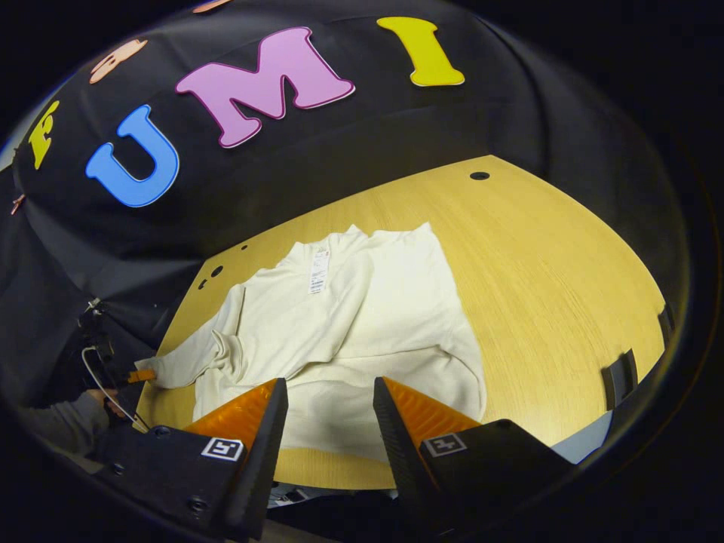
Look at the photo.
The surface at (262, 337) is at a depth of 15.7 inches.
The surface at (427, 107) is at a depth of 19.2 inches.
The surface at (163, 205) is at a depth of 20.8 inches.
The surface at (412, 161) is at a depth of 25.2 inches.
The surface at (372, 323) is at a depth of 13.4 inches.
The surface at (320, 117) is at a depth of 18.7 inches.
